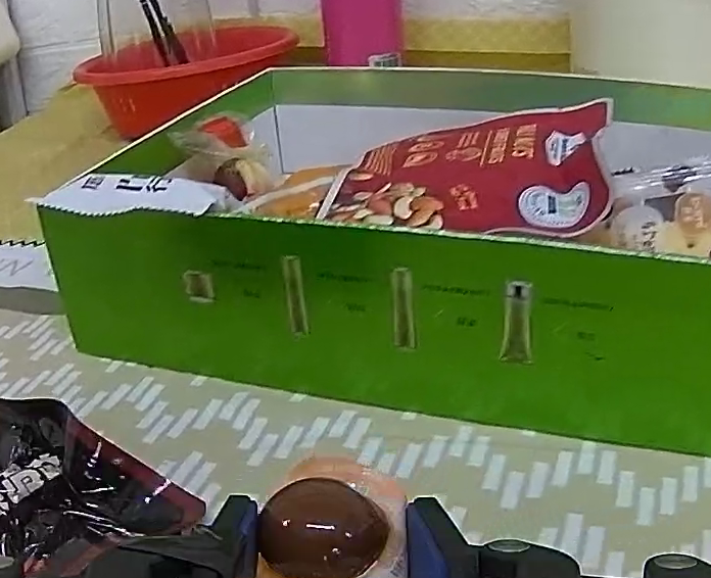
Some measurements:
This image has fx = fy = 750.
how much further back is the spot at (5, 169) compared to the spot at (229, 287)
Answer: 0.307 meters
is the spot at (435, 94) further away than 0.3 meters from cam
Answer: Yep
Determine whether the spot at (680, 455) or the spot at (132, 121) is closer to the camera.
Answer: The spot at (680, 455)
